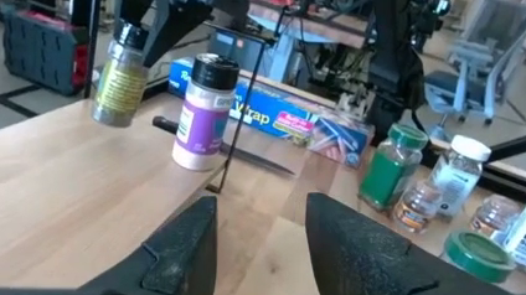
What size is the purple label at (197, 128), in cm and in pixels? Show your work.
True span: about 4.4 cm
Edges: (179, 124), (222, 134)
Apparent span = sqrt((222 - 179)^2 + (134 - 124)^2) = 44 px
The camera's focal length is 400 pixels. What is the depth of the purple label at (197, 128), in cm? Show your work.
Distance = focal length * true span / apparent span = 400 * 4.4 / 44 = 40.0 cm
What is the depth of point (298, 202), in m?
0.484
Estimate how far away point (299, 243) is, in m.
0.415
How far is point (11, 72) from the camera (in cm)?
245.1
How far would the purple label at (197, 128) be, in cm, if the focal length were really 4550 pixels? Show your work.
Distance = focal length * true span / apparent span = 4550 * 4.4 / 44 = 455.0 cm
